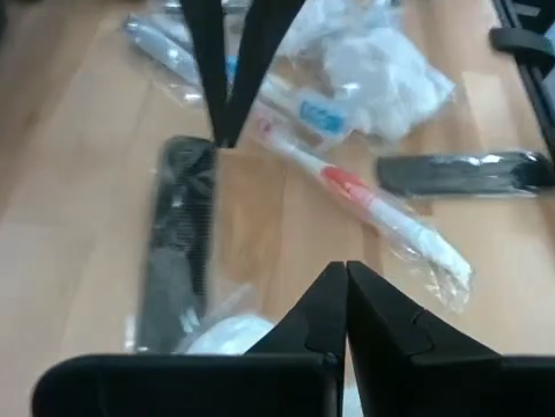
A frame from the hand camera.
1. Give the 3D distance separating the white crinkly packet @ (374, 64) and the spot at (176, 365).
about 9.3 inches
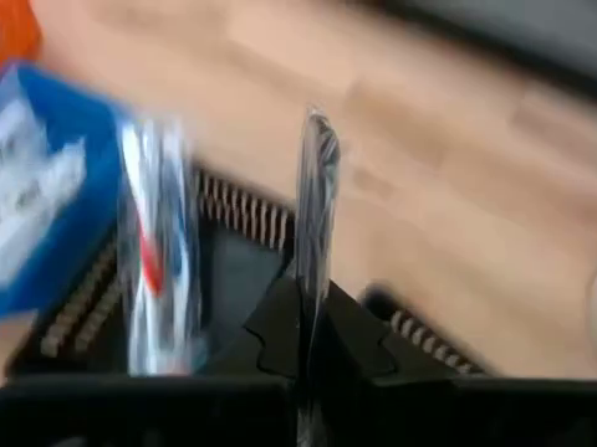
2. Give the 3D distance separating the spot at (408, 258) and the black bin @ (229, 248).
about 4.9 inches
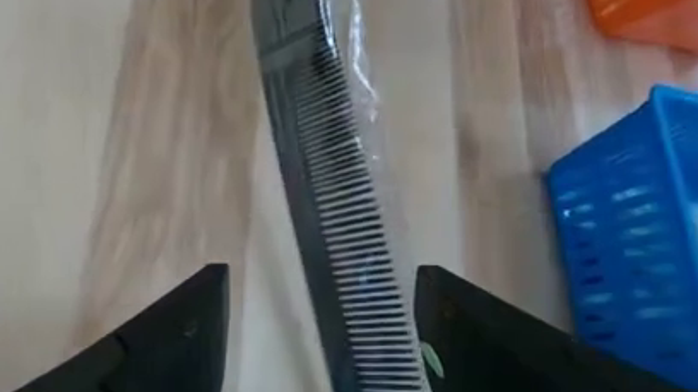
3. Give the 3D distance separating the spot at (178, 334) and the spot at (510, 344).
about 1.7 inches
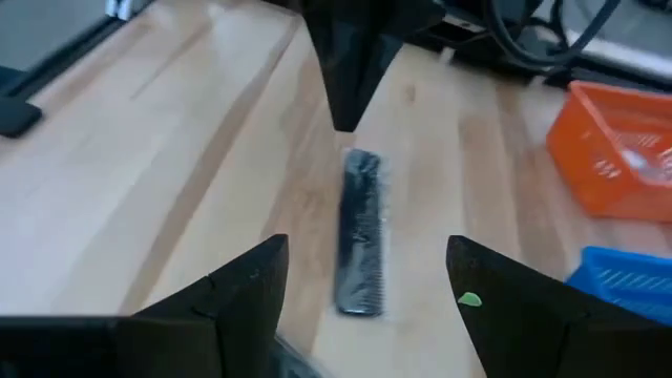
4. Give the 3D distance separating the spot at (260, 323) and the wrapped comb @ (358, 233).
about 5.9 inches
